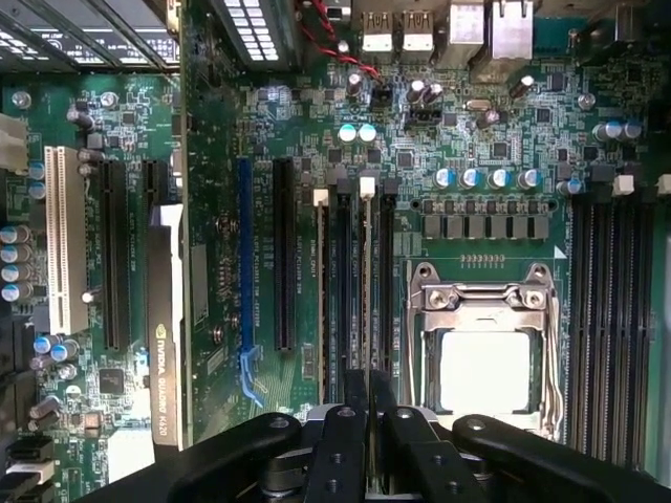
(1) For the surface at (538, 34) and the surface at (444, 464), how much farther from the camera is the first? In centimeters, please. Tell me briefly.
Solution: By about 10.4 cm.
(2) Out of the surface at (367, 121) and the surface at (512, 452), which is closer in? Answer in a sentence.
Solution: That would be the surface at (512, 452).
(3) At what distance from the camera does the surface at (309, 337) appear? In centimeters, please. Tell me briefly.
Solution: Depth: 20.2 cm.
